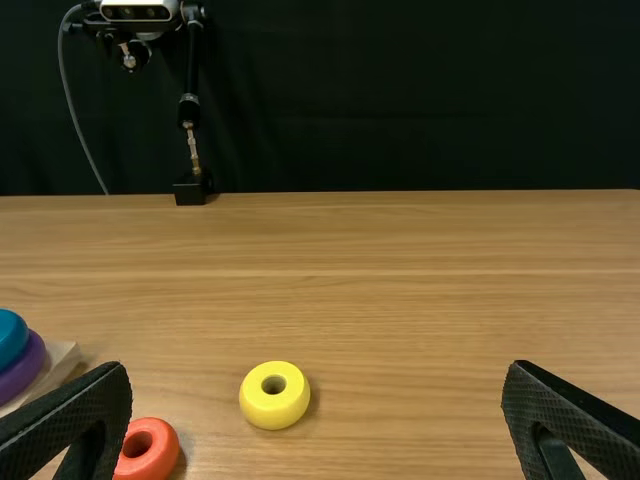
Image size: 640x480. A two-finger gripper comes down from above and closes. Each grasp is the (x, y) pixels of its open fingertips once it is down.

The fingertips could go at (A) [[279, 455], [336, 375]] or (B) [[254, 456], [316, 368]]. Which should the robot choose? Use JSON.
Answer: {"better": "B", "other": "slips"}

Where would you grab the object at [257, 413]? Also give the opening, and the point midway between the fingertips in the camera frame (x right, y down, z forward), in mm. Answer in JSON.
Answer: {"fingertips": [[226, 411], [325, 393]], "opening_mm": 70, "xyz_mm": [-26, 114, 274]}

